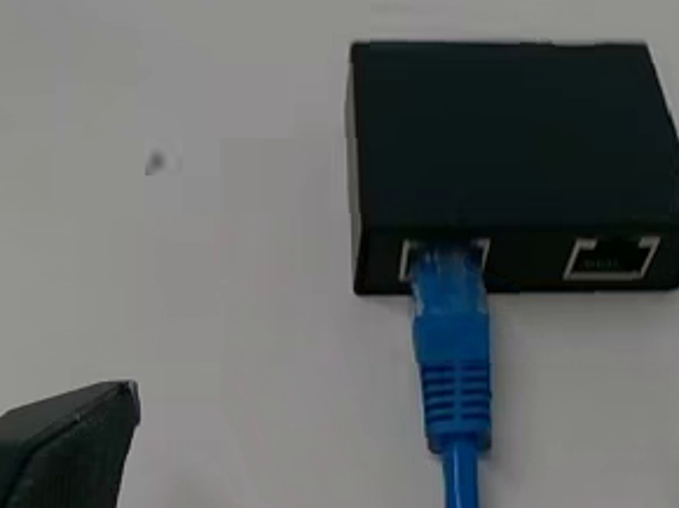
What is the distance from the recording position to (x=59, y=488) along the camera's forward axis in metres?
0.077

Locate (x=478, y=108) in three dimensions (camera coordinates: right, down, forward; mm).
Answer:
(25, -26, 168)

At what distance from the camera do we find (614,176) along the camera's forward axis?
0.516ft

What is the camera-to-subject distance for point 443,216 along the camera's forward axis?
0.151 metres

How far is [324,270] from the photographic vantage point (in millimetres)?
165

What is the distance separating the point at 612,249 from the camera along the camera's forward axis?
15.4 cm

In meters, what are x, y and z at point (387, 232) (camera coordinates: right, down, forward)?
(0.008, -0.003, 0.150)

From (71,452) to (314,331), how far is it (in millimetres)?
79

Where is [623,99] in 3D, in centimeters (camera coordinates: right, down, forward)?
(5.2, -2.8, 17.0)

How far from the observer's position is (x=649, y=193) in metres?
0.155

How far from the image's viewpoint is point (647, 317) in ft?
0.524

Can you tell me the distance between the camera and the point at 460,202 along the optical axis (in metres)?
0.153

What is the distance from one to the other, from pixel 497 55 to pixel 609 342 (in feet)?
0.194

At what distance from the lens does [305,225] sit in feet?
0.564

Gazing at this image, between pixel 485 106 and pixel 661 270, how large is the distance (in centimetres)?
4.2
